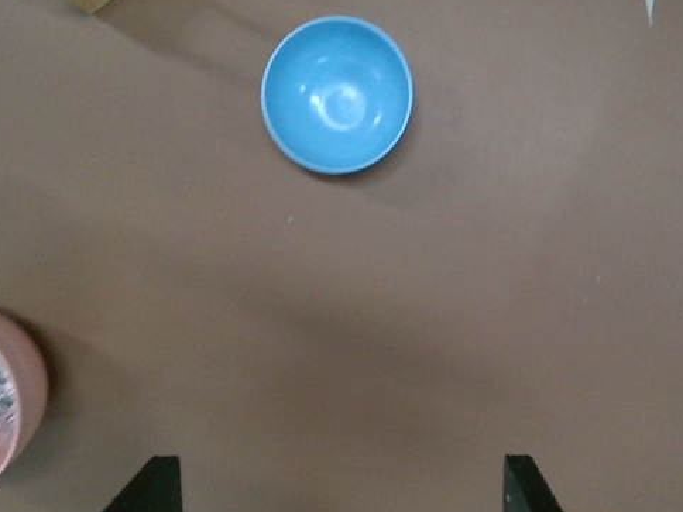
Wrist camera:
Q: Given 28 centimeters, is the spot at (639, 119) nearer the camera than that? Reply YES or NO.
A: NO
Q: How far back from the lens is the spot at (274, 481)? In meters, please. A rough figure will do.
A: 0.59 meters
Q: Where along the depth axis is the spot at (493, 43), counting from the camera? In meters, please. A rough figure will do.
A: 0.51 meters
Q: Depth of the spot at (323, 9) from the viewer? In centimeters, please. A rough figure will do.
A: 53 centimeters
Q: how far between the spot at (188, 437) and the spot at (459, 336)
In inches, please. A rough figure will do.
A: 12 inches
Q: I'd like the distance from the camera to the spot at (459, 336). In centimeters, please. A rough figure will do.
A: 55 centimeters
